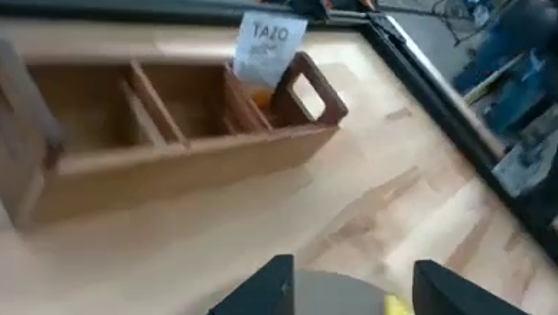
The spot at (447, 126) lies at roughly 665 mm from the camera.
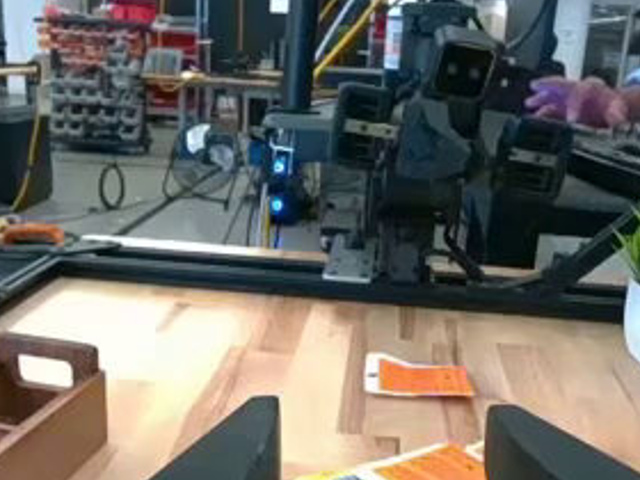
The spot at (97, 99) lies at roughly 4370 mm from the camera.
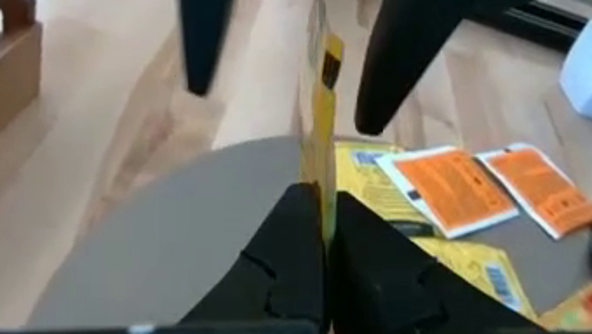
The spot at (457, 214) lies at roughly 349 mm from the camera.
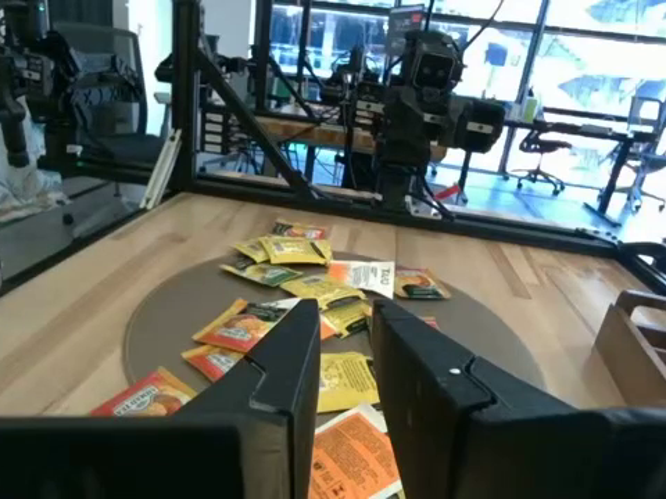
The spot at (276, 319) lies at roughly 417 mm from the camera.
